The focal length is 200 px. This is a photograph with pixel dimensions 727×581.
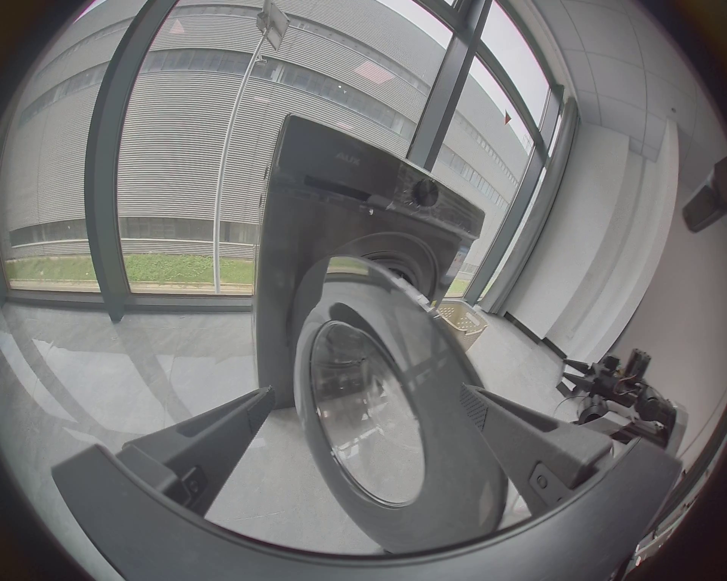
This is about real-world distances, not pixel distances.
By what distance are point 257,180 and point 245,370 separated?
82.1cm

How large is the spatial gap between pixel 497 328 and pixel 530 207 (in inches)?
54.84

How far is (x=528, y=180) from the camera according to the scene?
4.947 feet

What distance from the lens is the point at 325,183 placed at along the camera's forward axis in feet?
0.944

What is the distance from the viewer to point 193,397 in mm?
520

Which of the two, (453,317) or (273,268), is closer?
(273,268)

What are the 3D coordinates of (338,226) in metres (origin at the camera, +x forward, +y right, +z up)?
(0.346, -0.044, 0.115)

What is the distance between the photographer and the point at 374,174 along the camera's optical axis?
31.4 cm

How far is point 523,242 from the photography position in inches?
69.97

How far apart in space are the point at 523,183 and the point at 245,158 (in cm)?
238.5

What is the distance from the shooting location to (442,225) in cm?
45.2

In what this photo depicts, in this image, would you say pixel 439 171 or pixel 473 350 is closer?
pixel 439 171

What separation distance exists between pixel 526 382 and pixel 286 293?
1.835 metres

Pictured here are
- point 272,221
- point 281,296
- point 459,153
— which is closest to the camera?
point 272,221

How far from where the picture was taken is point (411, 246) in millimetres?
460

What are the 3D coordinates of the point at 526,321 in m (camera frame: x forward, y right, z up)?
(1.952, 2.004, -0.385)

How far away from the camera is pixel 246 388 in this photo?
647 mm

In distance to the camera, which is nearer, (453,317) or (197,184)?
(197,184)

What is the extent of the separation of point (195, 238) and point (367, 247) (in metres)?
0.870

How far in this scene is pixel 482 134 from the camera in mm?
1030

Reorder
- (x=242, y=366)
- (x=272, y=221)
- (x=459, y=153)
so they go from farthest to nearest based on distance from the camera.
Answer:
(x=459, y=153), (x=242, y=366), (x=272, y=221)

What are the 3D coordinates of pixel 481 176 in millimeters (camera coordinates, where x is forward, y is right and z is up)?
(1254, 931, 889)

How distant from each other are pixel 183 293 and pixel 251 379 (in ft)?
2.048
